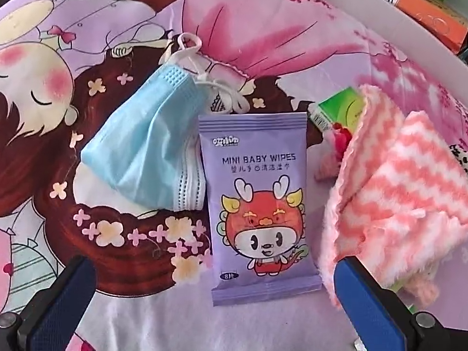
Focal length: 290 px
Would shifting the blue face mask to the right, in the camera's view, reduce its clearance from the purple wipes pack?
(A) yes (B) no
A
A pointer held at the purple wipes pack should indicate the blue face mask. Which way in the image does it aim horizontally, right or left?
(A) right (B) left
B
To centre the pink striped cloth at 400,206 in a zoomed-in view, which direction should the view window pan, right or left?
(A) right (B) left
A
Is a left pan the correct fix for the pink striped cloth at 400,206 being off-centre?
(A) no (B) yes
A
